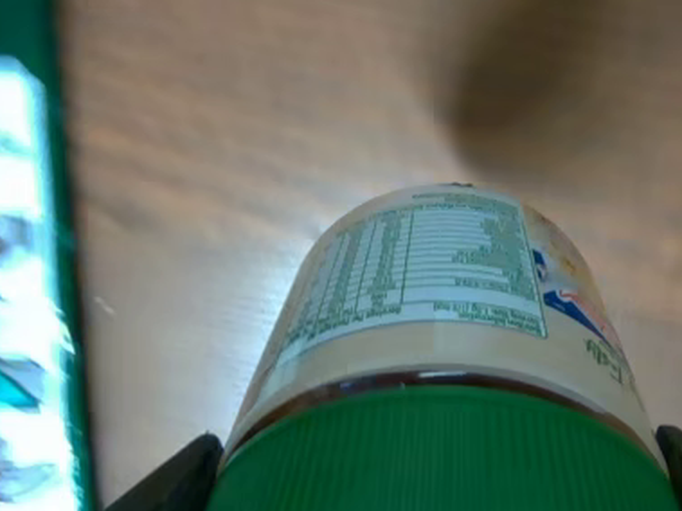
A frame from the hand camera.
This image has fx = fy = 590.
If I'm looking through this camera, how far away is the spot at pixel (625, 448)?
Around 6.8 cm.

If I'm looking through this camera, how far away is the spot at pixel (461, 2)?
Around 19.0 cm.

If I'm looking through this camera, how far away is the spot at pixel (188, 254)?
Around 24.0 cm.

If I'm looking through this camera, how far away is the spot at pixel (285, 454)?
Around 6.9 cm.

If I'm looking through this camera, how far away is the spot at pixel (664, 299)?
Around 19.6 cm.

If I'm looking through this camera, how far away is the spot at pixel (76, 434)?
Around 26.4 cm.

